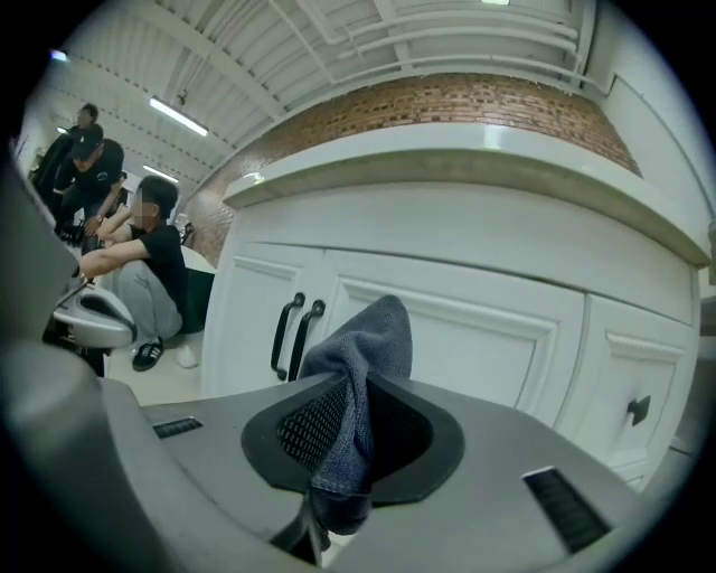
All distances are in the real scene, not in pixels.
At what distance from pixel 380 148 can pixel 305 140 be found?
5.210 feet

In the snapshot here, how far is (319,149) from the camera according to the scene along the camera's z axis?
7.86 inches

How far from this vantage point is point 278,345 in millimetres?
198

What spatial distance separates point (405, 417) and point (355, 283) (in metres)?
0.142

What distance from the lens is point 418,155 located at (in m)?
0.143

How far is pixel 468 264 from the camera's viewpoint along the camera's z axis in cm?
14.1

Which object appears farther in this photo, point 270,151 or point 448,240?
point 270,151

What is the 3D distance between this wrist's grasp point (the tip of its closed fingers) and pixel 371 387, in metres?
0.024

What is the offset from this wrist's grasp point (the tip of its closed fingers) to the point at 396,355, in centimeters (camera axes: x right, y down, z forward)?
(3.5, -0.3, 0.6)

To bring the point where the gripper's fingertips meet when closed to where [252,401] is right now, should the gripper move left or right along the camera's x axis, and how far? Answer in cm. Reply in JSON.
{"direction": "left", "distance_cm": 3.7}

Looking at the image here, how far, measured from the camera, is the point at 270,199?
304 millimetres

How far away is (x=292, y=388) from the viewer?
0.244 ft

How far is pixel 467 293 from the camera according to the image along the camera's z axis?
5.42 inches

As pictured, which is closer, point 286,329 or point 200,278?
point 286,329

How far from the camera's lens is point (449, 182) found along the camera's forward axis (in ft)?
0.520

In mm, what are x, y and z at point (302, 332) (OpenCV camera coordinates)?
(-61, 55, 181)

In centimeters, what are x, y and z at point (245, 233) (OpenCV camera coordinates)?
(-24.6, -11.3, 32.6)

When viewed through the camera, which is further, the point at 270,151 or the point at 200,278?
the point at 270,151

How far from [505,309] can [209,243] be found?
2579mm

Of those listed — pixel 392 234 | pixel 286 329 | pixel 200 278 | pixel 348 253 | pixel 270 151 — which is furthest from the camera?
pixel 270 151

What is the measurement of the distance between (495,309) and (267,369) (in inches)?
11.97

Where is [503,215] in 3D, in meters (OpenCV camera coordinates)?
(0.146, -0.069, 0.129)

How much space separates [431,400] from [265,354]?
0.842ft

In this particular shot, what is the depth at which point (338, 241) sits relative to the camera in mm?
209

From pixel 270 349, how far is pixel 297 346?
0.303ft

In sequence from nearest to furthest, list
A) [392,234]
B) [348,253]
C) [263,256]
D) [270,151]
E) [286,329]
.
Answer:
[392,234]
[348,253]
[286,329]
[263,256]
[270,151]

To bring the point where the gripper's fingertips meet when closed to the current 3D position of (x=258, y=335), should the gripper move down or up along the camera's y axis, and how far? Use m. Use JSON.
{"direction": "down", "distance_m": 0.032}
